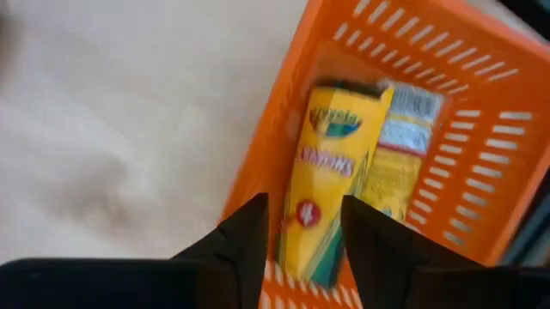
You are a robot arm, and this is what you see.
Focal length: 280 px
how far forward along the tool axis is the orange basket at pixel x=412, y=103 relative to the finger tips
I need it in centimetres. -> That'd be 6.9cm.
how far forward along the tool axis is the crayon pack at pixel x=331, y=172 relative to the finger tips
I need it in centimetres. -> That'd be 4.1cm.
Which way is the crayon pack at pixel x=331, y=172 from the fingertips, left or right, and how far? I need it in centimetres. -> Roughly 1.9cm to the right.
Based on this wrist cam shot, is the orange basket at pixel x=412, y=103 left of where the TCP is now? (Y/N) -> N
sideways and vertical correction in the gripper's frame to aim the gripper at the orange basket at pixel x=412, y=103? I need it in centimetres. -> Move the gripper 7.0cm to the right and 3.1cm up.
